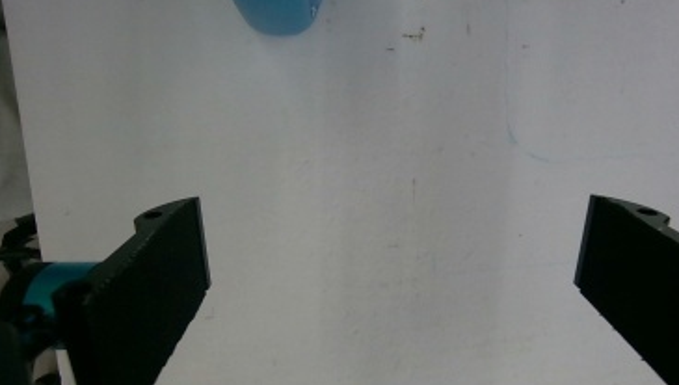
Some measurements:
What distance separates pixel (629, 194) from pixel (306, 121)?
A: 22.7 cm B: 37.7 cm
A
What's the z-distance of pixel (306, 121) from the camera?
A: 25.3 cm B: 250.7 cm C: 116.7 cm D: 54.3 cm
A
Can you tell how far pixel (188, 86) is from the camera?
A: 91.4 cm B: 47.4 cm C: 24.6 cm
C
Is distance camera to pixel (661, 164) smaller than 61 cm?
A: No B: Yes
B
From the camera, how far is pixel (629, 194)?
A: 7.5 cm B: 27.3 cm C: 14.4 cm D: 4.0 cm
B
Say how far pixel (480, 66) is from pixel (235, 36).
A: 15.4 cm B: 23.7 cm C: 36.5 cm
A
